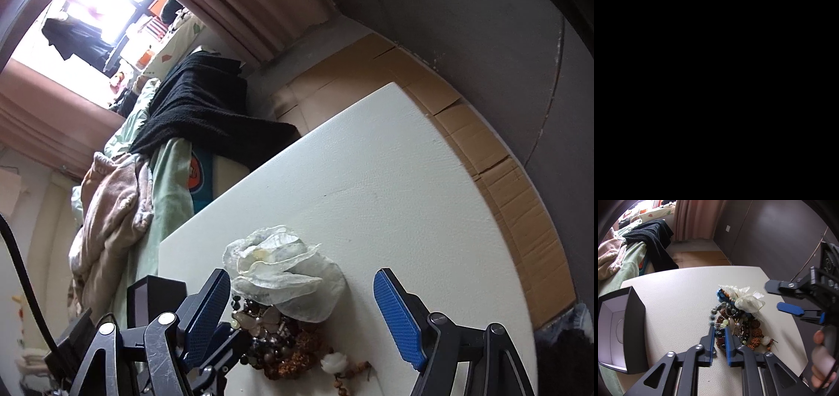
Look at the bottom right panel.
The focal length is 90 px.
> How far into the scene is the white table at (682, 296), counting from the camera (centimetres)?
approx. 16.5 cm
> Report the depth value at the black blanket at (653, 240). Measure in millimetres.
approx. 350 mm
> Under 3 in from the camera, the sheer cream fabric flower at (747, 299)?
no
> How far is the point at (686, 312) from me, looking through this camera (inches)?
approx. 5.9 in
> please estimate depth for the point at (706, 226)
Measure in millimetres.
approx. 1029 mm
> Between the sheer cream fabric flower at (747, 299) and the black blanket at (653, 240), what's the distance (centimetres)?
approx. 61.6 cm
